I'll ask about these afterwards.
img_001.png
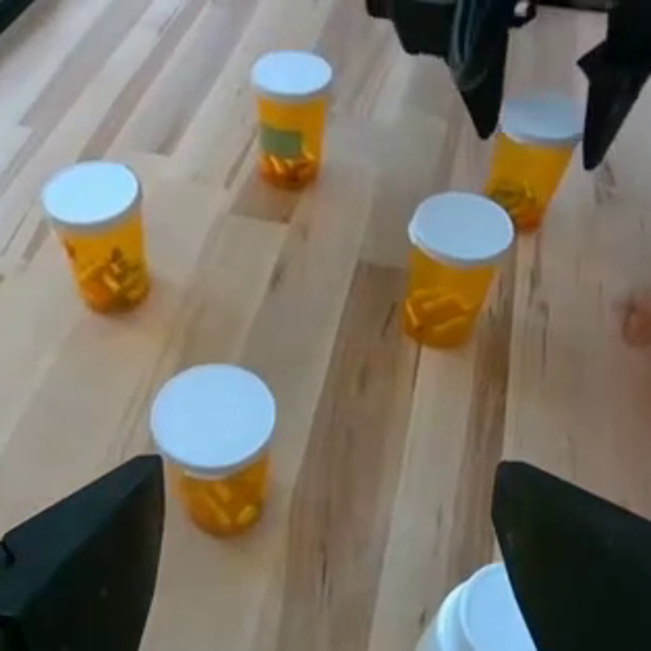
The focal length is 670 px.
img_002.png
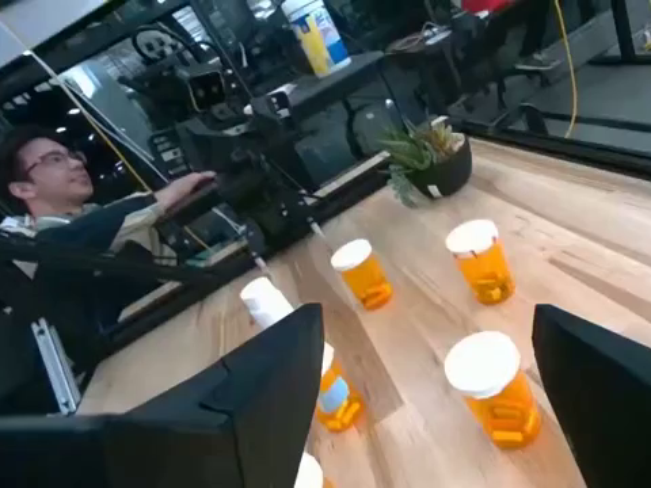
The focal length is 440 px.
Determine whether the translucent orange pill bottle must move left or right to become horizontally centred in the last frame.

Left.

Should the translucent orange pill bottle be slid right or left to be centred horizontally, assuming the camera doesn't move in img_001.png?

Left.

